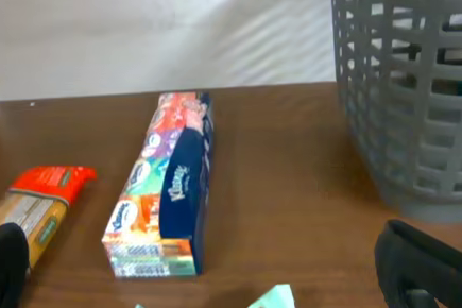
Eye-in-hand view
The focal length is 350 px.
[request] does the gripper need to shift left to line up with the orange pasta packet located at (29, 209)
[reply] yes
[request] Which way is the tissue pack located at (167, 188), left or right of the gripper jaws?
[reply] Looks like left.
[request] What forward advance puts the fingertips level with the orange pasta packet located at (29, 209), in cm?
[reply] 19.6 centimetres from the fingertips.
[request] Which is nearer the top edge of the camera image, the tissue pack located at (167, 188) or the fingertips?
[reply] The tissue pack located at (167, 188) is nearer the top of the camera image than the fingertips.
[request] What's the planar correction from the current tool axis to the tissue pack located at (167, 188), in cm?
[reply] To line the gripper up with the tissue pack located at (167, 188) in its own frame, it should move 3.7 centimetres to the left and 11.7 centimetres down.
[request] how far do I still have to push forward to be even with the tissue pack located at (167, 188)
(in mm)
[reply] The tissue pack located at (167, 188) is 178 millimetres ahead.
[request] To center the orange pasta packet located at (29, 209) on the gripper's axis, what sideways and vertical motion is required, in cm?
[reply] The sideways and vertical offset from the gripper's axis to the orange pasta packet located at (29, 209) is 17.9 centimetres to the left and 15.8 centimetres down.
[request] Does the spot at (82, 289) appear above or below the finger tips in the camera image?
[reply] In the camera image, the spot at (82, 289) is below the finger tips.
